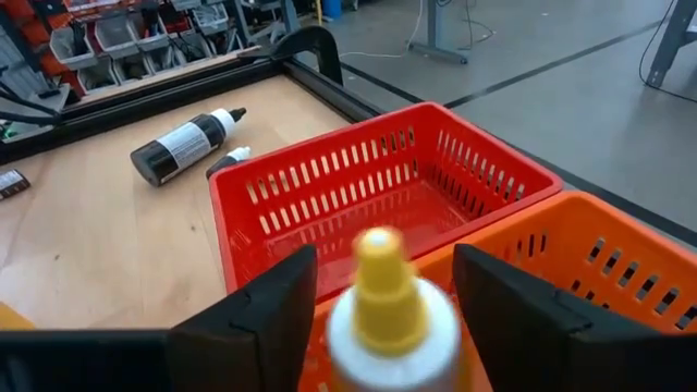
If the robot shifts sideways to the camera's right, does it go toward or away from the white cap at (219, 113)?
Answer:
Away from.
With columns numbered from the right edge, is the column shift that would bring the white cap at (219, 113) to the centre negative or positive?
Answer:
Negative.
